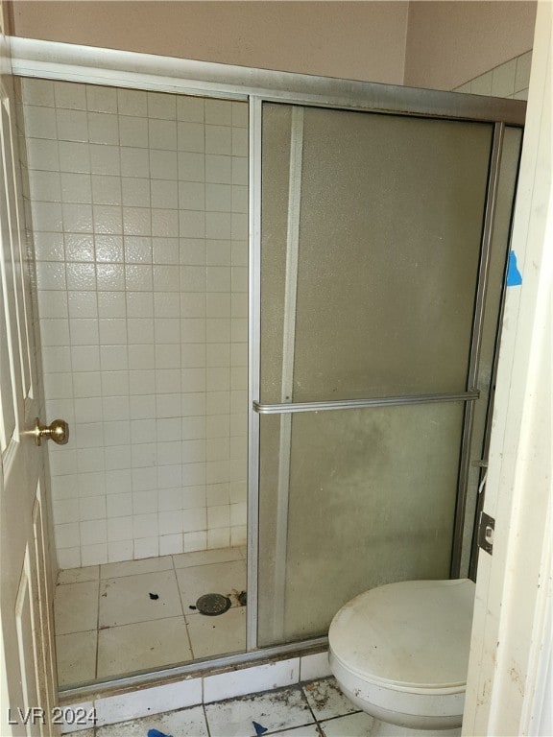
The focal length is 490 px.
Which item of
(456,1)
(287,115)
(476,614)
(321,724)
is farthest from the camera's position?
(456,1)

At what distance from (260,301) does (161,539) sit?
4.84ft

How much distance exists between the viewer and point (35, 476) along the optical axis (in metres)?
1.03

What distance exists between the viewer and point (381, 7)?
6.67ft

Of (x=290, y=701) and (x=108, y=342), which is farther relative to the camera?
(x=108, y=342)

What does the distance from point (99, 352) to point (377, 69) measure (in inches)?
66.6

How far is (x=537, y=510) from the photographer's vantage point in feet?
1.96

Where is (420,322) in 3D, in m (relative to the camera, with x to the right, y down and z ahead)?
(0.45, -0.14, 1.52)

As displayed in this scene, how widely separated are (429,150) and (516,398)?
106 centimetres

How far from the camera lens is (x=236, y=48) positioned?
6.25ft

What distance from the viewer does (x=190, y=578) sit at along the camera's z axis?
84.7 inches

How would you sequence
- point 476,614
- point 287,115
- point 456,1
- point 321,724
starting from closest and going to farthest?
point 476,614
point 287,115
point 321,724
point 456,1

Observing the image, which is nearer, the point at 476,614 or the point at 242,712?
the point at 476,614

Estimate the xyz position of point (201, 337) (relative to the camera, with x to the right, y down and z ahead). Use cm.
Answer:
(-34, -14, 218)

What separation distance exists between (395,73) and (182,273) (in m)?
1.26

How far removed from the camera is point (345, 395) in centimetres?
148

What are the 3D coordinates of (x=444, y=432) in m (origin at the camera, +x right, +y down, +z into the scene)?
(0.56, 0.21, 1.63)

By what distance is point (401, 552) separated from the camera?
5.50 ft

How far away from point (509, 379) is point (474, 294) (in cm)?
102

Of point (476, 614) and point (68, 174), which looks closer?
point (476, 614)

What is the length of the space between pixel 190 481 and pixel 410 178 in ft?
5.28

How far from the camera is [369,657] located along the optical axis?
1.21 metres

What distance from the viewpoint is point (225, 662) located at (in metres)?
1.59
